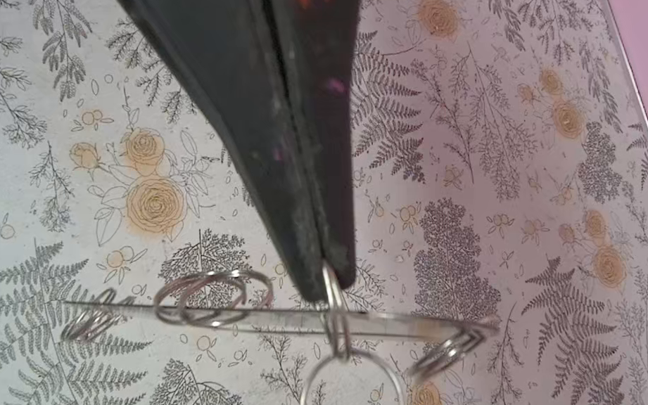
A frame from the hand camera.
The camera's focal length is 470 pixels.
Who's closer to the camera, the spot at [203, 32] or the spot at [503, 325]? spot at [203, 32]
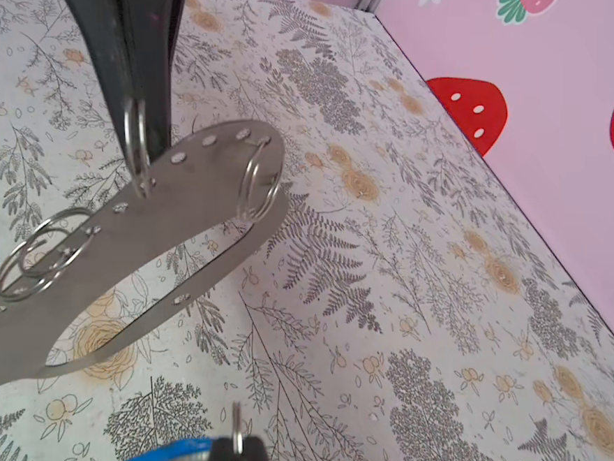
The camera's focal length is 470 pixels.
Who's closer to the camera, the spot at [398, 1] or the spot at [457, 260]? spot at [457, 260]
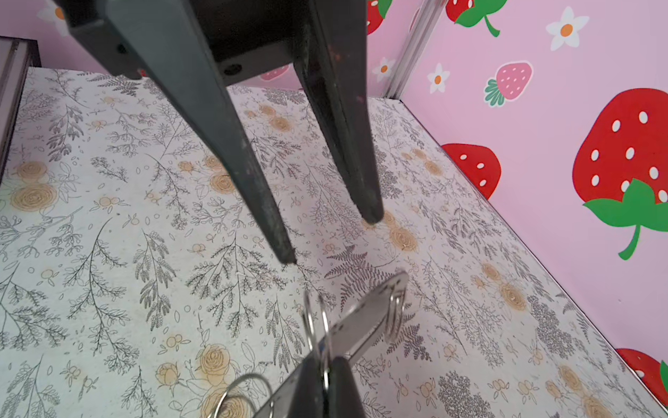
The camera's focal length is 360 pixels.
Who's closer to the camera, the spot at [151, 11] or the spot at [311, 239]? spot at [151, 11]
